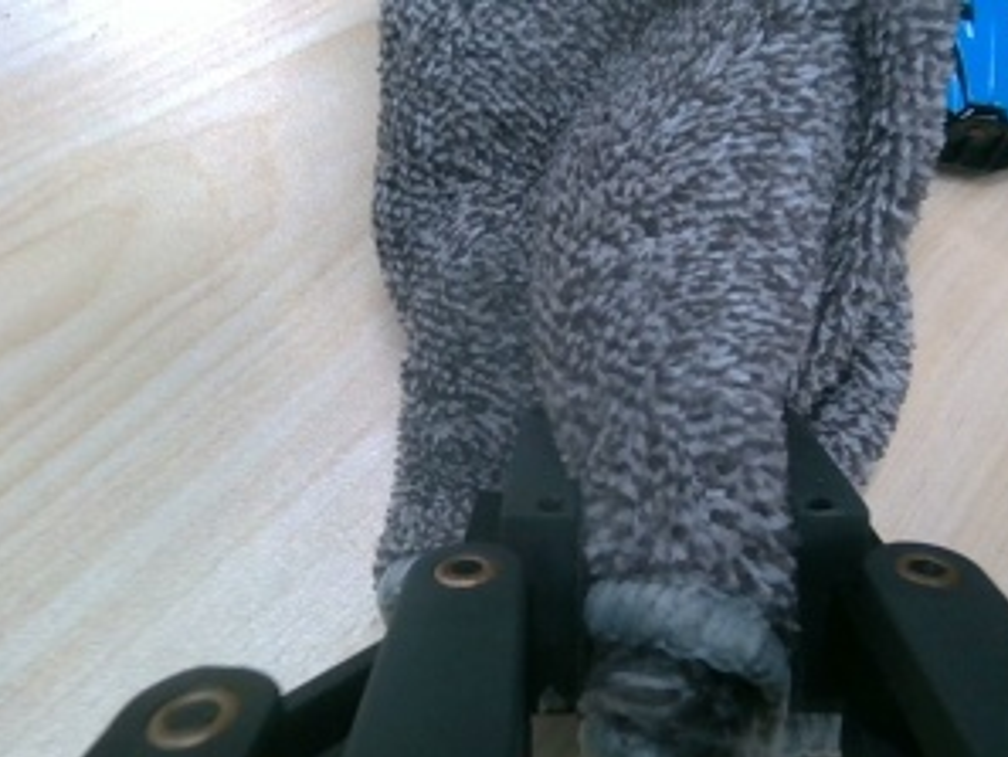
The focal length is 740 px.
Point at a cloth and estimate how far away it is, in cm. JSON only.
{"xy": [663, 256], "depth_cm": 8.1}
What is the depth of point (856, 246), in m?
0.09
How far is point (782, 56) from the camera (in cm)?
8.4
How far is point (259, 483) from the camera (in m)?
0.12
